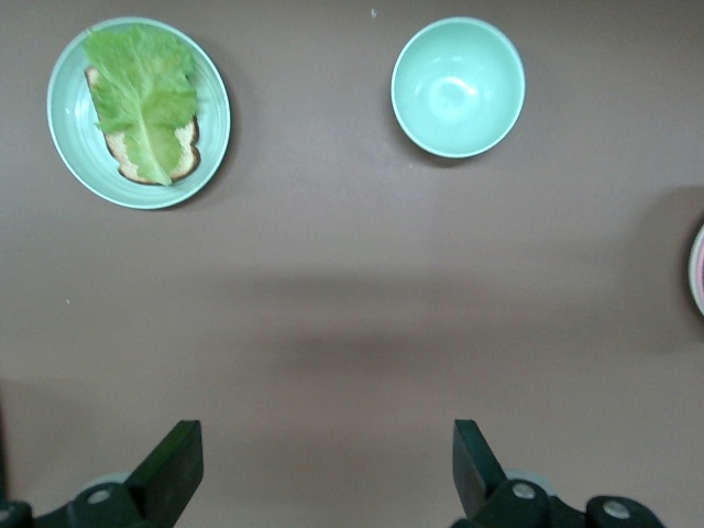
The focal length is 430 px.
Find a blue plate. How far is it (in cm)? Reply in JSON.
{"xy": [79, 142], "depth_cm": 47.8}
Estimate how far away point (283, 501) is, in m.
0.55
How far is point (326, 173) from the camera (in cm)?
48.9
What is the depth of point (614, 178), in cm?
48.6
